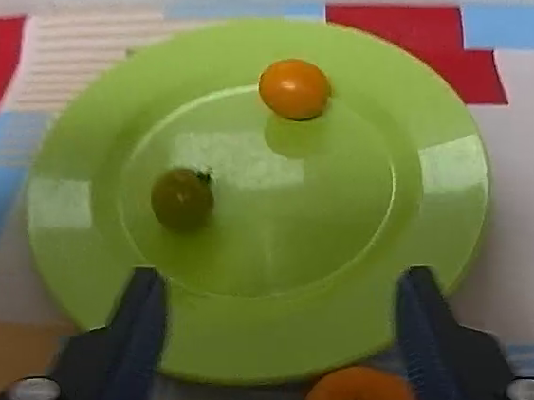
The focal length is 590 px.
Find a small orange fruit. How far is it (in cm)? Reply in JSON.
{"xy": [292, 89], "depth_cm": 29.5}
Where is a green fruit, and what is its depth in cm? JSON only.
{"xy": [179, 199], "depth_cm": 25.0}
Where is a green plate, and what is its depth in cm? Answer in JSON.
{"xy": [444, 173], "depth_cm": 26.0}
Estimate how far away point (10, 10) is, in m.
0.38
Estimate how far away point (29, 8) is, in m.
0.38
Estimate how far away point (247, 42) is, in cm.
33.7
